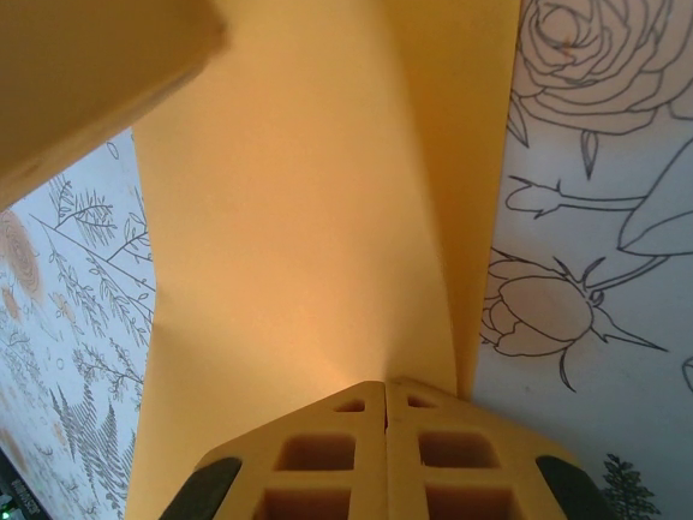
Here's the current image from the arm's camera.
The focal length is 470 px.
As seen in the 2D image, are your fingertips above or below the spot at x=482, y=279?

below

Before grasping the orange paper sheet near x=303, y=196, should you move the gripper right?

no

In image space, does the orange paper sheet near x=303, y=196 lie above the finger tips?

yes

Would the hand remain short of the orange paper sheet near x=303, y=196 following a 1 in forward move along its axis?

no

